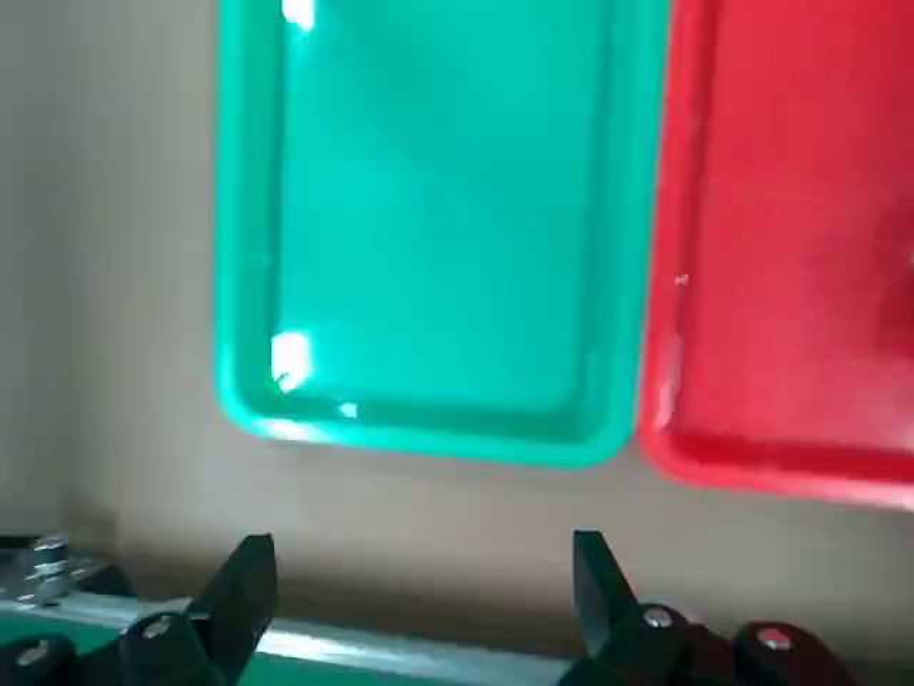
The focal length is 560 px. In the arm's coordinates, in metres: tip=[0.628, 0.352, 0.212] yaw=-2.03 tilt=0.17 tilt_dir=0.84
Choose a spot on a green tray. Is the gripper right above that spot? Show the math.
Green tray: pixel (436, 172)
Where the gripper would land: (498, 409)
Gap right in the image ≈ -0.040 m
Gap up in the image ≈ 0.150 m
Image right, in the arm's axes = (cos(yaw), sin(yaw)) = (cos(-2.03), sin(-2.03)) = (-0.443, -0.896)
Image up, in the arm's axes = (-sin(yaw), cos(yaw)) = (0.896, -0.443)
Move = gap right × image right + gap up × image up = -0.040 × (-0.443, -0.896) + 0.150 × (0.896, -0.443) = (0.152, -0.031) m
Goal = tip + move = (0.628, 0.352) + (0.152, -0.031) = (0.780, 0.321) m
Distance to move = √(0.152² + (-0.031)²) = 0.155 m
Lined up (within 0.02 m)? 0.155 ≥ 0.02, so no
